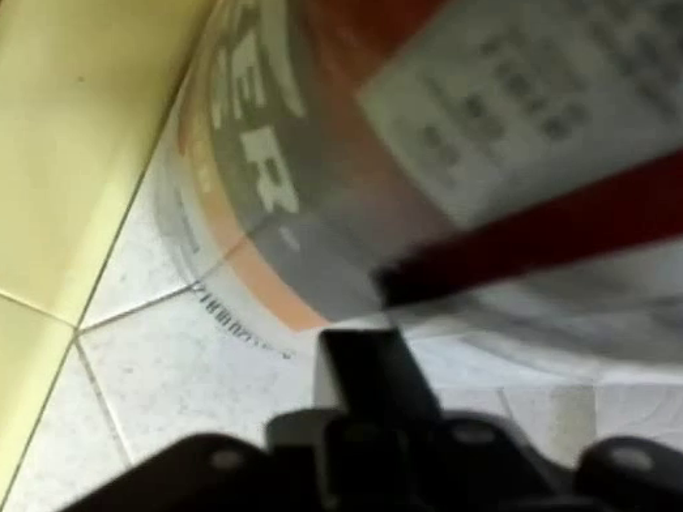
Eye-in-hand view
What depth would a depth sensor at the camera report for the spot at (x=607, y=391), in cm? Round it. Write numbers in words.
Thirty centimetres.
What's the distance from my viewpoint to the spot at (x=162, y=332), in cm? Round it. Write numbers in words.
Twenty-six centimetres.
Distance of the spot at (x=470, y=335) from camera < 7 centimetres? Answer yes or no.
No.
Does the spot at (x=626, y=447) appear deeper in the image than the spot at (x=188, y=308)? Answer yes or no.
No.
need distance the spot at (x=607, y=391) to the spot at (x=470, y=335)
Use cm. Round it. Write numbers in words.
Fifteen centimetres.
